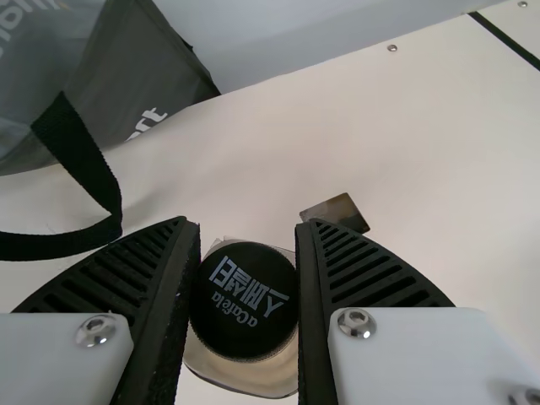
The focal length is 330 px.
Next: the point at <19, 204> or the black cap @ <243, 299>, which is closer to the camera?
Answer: the black cap @ <243, 299>
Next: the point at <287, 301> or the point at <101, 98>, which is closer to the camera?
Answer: the point at <287, 301>
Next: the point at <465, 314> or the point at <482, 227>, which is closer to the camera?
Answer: the point at <465, 314>
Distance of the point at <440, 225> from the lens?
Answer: 13.9 inches
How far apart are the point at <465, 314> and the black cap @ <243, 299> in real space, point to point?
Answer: 2.5 inches
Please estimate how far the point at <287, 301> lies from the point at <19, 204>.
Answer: 15.4 inches
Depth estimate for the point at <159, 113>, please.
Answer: 15.4 inches
